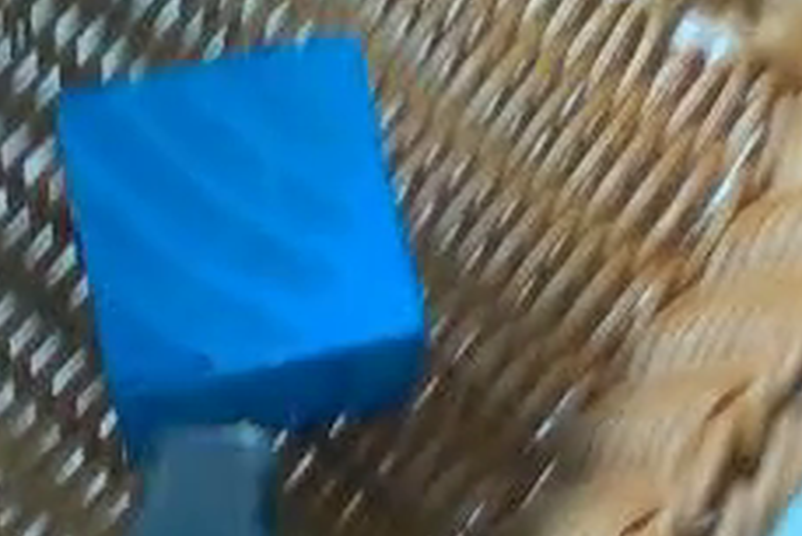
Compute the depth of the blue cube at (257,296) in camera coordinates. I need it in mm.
About 385 mm.
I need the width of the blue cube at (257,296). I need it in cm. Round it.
About 6 cm.
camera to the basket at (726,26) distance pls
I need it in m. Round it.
The basket at (726,26) sits about 0.48 m away.
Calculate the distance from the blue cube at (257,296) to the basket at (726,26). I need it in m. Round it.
roughly 0.15 m
